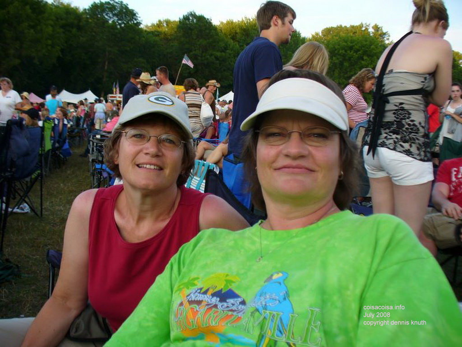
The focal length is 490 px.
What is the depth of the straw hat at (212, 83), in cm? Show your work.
Edge pixels: (205, 84), (220, 85)
Physical size ≈ 30.8 cm
Size in the image = √((220 - 205)² + (85 - 84)²) = 15 px
Distance = focal length · physical size / size in the image = 490 · 30.8 / 15 = 1006.1 cm
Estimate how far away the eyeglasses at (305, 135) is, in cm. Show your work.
Edge pixels: (256, 131), (340, 133)
Physical size ≈ 14.3 cm
Size in the image = √((340 - 256)² + (133 - 131)²) = 84 px
Distance = focal length · physical size / size in the image = 490 · 14.3 / 84 = 83.4 cm
